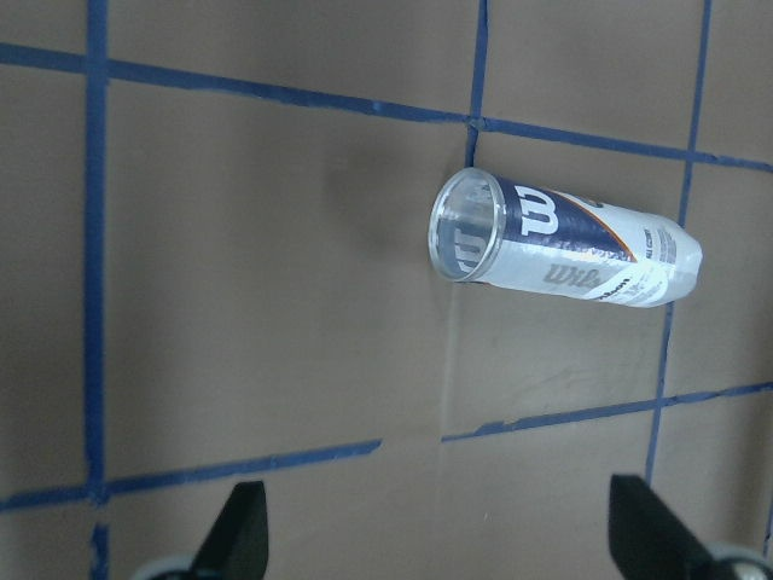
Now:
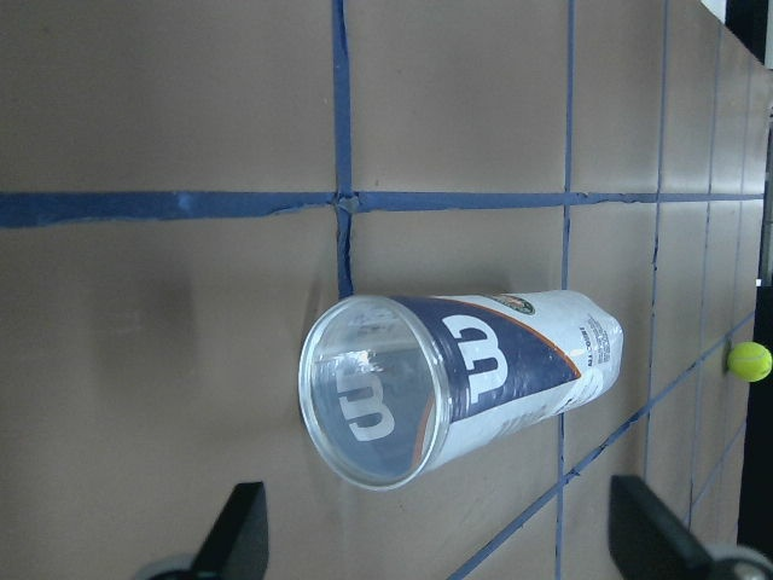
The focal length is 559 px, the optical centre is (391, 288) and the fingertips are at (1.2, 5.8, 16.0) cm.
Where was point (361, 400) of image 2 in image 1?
[465, 235]
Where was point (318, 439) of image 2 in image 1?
[433, 254]
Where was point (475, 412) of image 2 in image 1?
[524, 241]
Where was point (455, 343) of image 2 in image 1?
[518, 198]
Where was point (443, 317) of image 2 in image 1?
[516, 185]
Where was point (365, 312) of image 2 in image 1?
[474, 186]
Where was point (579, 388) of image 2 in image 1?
[635, 272]
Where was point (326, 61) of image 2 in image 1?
[472, 33]
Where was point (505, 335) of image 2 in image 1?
[563, 207]
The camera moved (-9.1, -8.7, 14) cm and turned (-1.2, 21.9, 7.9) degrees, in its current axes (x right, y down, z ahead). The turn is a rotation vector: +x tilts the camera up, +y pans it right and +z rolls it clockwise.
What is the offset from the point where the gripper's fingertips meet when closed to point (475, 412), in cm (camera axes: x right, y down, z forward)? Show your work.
Match in image 1: (524, 241)
Lens distortion: small
Without the rotation = (524, 241) rotated by (1.2, -21.9, -7.9) degrees = (300, 227)
Disparity in y = 227 - 412 = -185 px
Pixels from centre = 227 - 288 = -61 px
Depth = (focal length * move down - pixels from centre * move ahead) / disparity = (559 * (-8.7) - (-61) * 14) / (-185) = (-4863.3 - (-854)) / (-185) = -4009.3 / (-185) = 21.7 cm
Right of the camera = (x - centre x) * depth / focal length = (475 - 391) * 21.7 / 559 = 3.3 cm
Down from the camera = (y - centre y) * depth / focal length = (412 - 288) * 21.7 / 559 = 4.8 cm
Offset = (right, down, depth) - fingertips = (3.3, 4.8, 21.7) - (1.2, 5.8, 16.0) = (2.1, -1.0, 5.7) cm
Would the fingertips close on that exact spot? no
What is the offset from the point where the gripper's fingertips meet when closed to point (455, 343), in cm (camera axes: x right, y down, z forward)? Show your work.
Match in image 1: (518, 198)
Lens distortion: small
Without the rotation = (518, 198) rotated by (1.2, -21.9, -7.9) degrees = (288, 185)
Disparity in x = 288 - 455 = -167 px
Pixels from centre = 288 - 391 = -103 px
Depth = (focal length * move right - pixels from centre * move ahead) / disparity = (559 * (-9.1) - (-103) * 14) / (-167) = (-5086.9 - (-1442)) / (-167) = -3644.9 / (-167) = 21.8 cm
Right of the camera = (x - centre x) * depth / focal length = (455 - 391) * 21.8 / 559 = 2.5 cm
Down from the camera = (y - centre y) * depth / focal length = (343 - 288) * 21.8 / 559 = 2.1 cm
Offset = (right, down, depth) - fingertips = (2.5, 2.1, 21.8) - (1.2, 5.8, 16.0) = (1.3, -3.7, 5.8) cm
Would the fingertips close on that exact spot? no
